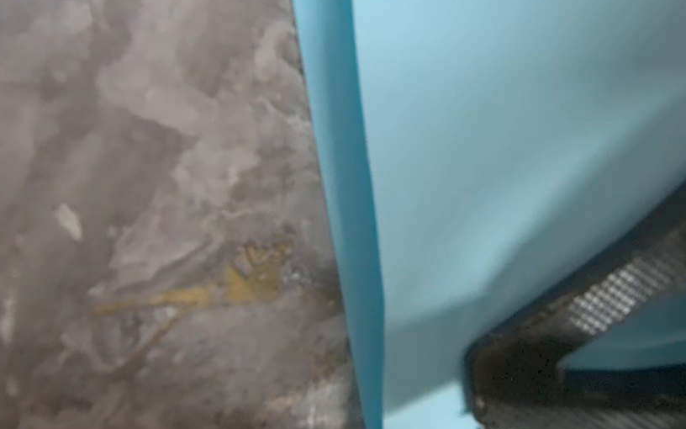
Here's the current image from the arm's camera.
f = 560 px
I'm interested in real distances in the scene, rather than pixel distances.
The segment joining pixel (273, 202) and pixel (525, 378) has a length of 53 mm.
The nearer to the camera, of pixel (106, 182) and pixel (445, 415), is pixel (106, 182).
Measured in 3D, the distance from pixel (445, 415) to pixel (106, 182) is 67 mm.
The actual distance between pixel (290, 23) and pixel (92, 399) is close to 52 mm.
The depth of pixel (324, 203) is 88 mm.
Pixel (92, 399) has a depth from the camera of 76 mm.
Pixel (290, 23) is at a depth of 82 mm.
